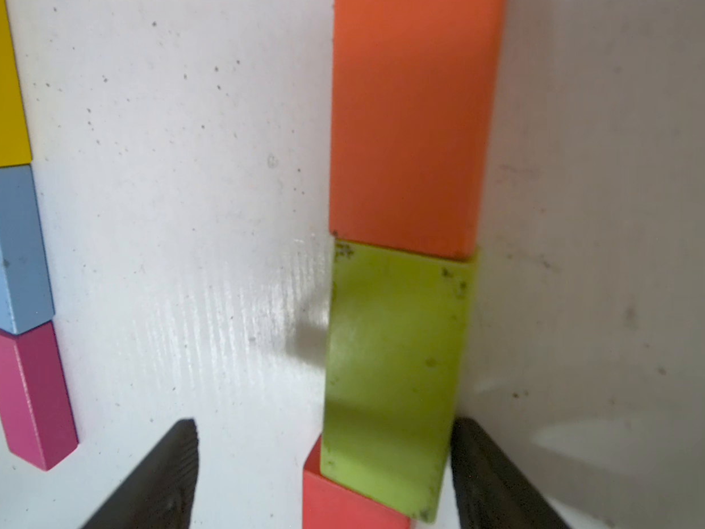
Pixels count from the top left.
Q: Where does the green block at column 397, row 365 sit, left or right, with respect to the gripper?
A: right
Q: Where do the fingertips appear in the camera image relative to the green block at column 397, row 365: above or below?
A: below
